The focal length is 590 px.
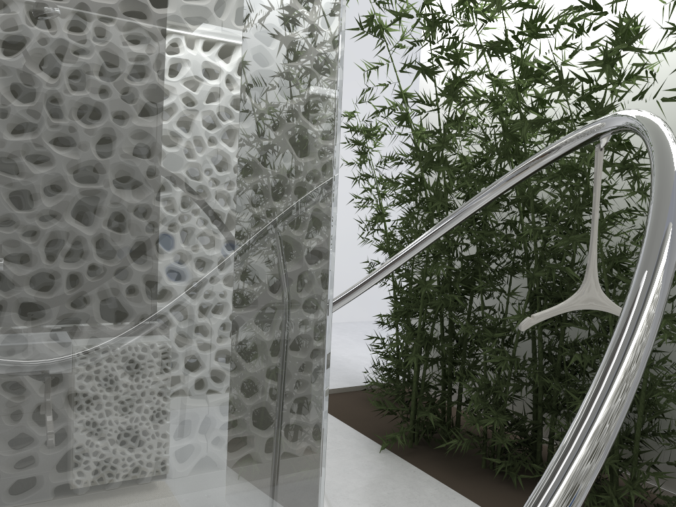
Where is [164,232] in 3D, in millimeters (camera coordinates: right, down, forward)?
(-425, -51, 1429)

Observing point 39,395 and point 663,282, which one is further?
point 39,395

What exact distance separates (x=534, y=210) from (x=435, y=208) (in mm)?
876

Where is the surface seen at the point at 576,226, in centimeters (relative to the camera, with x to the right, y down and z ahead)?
(151, -17, 371)

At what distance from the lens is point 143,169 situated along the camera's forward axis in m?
1.40

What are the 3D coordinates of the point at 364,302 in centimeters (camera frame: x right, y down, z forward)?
(46, 84, 1003)

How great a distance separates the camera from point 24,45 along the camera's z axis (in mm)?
1258

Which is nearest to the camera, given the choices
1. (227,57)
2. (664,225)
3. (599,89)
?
(664,225)

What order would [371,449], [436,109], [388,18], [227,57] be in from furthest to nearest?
1. [388,18]
2. [371,449]
3. [436,109]
4. [227,57]

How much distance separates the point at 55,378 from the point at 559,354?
3349 mm

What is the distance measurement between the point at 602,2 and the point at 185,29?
3.84 meters

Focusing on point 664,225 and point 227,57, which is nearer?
point 664,225

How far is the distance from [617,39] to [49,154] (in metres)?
2.88

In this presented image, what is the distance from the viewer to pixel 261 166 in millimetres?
1545

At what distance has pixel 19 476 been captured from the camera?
130 centimetres

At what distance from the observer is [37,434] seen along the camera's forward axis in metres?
1.32

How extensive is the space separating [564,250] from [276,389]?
8.62 ft

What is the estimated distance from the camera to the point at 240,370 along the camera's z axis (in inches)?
61.1

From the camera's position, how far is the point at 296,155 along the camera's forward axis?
1.59 m

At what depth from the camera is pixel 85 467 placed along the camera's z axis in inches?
54.0

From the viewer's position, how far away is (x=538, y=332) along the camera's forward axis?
3.94 metres

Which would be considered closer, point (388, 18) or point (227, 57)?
point (227, 57)

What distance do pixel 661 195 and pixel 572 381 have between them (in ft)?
10.1
